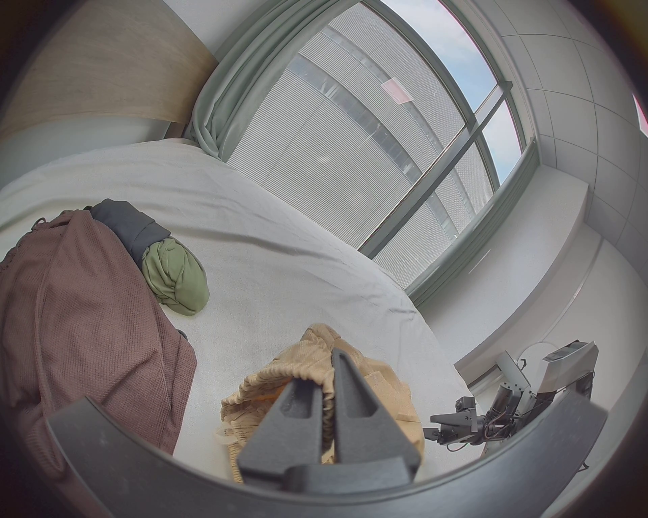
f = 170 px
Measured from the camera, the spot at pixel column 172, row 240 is two hundred forty-three millimetres away.
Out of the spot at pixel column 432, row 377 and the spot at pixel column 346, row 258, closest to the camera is the spot at pixel column 432, row 377.
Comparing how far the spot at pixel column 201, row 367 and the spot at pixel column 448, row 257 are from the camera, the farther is the spot at pixel column 448, row 257.
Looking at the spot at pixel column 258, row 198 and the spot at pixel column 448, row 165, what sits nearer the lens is the spot at pixel column 258, row 198.
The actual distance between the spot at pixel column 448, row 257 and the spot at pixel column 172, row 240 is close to two thousand forty-seven millimetres.
